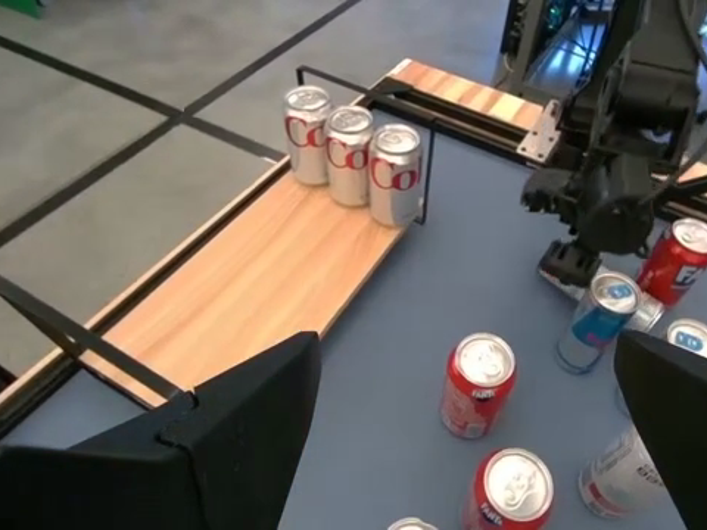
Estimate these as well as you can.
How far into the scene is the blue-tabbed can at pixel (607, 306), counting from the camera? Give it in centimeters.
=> Close to 48.1 centimeters.
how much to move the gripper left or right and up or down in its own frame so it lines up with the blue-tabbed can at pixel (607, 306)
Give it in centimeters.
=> The in-plane displacement from the gripper axis to the blue-tabbed can at pixel (607, 306) amounts to 17.3 centimeters to the right and 14.3 centimeters down.
